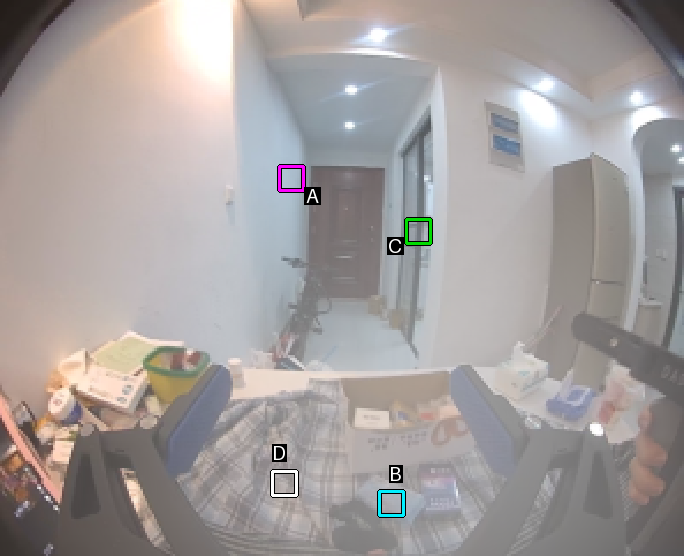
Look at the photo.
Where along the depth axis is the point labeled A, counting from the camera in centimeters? ~271.1 cm
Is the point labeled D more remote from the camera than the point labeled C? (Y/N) N
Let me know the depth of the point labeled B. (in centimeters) ~23.1 cm
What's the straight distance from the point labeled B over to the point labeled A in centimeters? ~295.6 cm
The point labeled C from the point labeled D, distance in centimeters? ~250.4 cm
